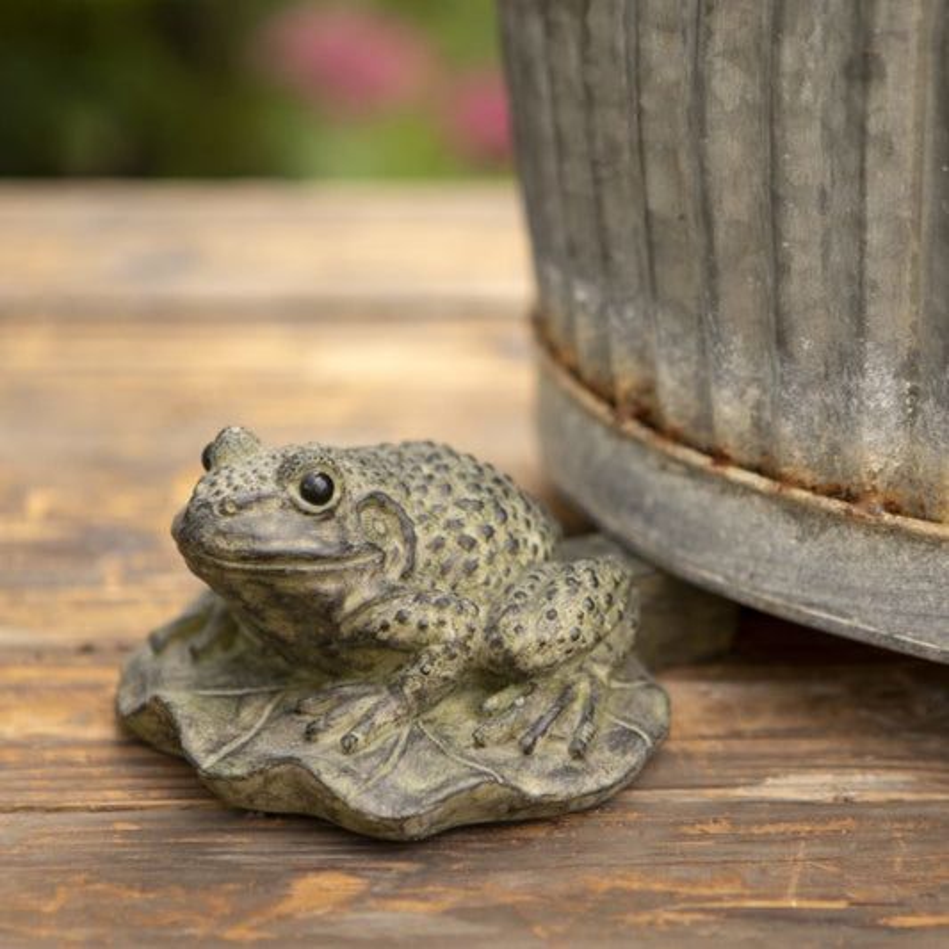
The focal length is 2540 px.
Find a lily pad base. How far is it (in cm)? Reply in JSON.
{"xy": [390, 770], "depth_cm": 60.1}
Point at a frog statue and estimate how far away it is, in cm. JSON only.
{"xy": [392, 631], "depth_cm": 61.3}
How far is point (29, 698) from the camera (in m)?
0.671
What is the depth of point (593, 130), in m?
0.648
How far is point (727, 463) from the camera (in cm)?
64.8
